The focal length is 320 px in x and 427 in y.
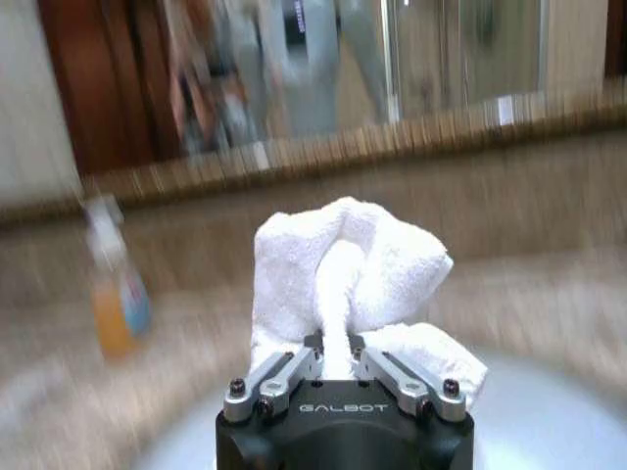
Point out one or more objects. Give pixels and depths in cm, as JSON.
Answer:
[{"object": "towel", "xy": [342, 269], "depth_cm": 19.0}]

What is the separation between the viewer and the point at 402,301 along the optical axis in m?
0.18

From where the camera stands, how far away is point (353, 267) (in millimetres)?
190
